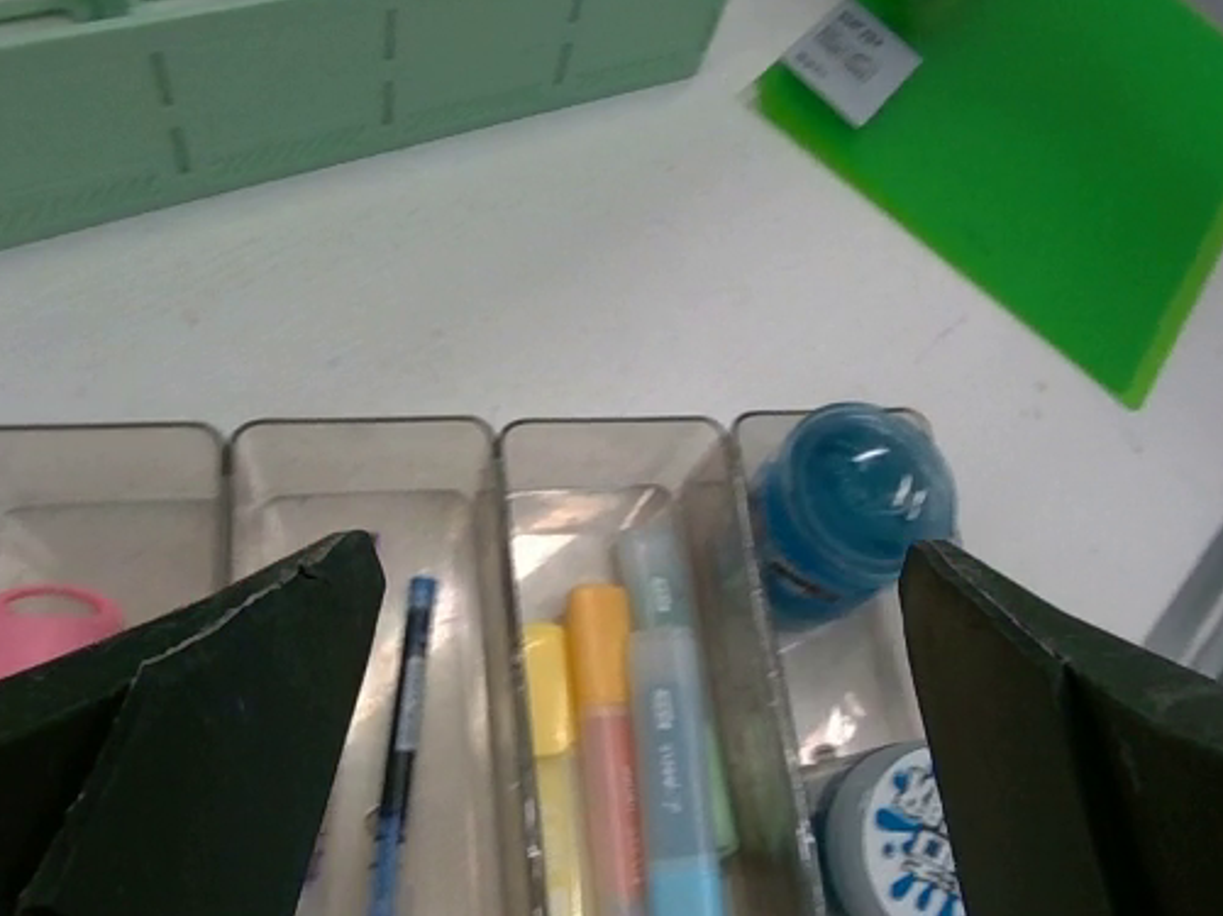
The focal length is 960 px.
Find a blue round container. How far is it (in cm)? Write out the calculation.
Location: (860, 484)
Endpoints: (789, 438), (889, 583)
Apparent size = √((889 − 789)² + (583 − 438)²) = 176 px
Actual size ≈ 5.7 cm
Distance = focal length × actual size / apparent size = 960 × 5.7 / 176 = 31.1 cm
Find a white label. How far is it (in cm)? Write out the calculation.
Location: (853, 62)
Endpoints: (818, 27), (889, 94)
Apparent size = √((889 − 818)² + (94 − 27)²) = 98 px
Actual size ≈ 5.0 cm
Distance = focal length × actual size / apparent size = 960 × 5.0 / 98 = 49.0 cm
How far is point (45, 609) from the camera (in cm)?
29.6
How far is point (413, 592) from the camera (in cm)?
32.7
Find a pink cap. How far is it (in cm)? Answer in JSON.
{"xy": [8, 638], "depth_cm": 26.0}
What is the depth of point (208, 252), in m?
0.36
